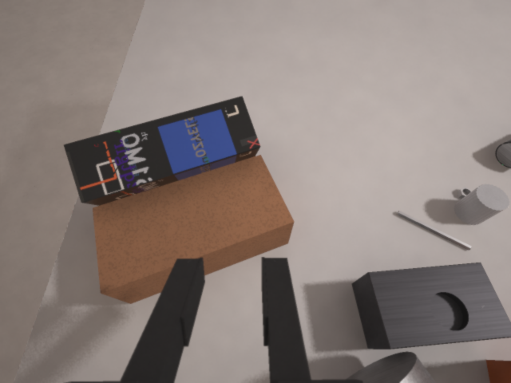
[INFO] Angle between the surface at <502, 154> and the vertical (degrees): 0
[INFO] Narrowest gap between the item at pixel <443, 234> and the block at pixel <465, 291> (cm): 3
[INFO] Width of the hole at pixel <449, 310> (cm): 2
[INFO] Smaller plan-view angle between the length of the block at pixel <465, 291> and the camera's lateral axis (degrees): 5
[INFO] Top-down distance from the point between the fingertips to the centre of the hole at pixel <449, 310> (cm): 13
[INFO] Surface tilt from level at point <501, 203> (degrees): 0
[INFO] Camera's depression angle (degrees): 60
